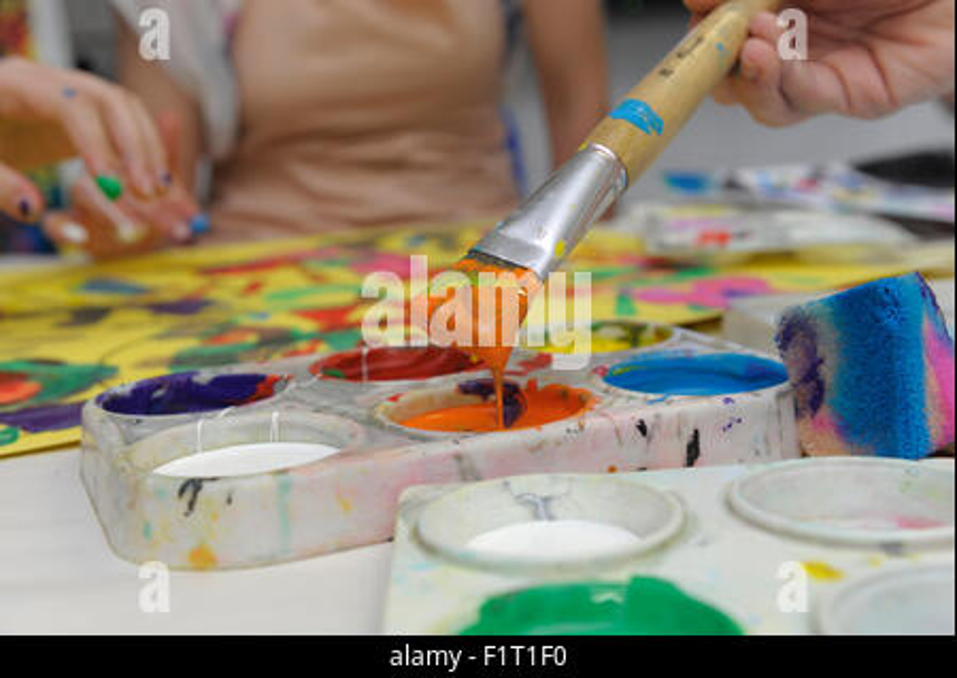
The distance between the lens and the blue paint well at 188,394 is 42 cm.
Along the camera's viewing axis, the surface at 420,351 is 44 cm out.
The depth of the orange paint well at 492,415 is 40 cm.
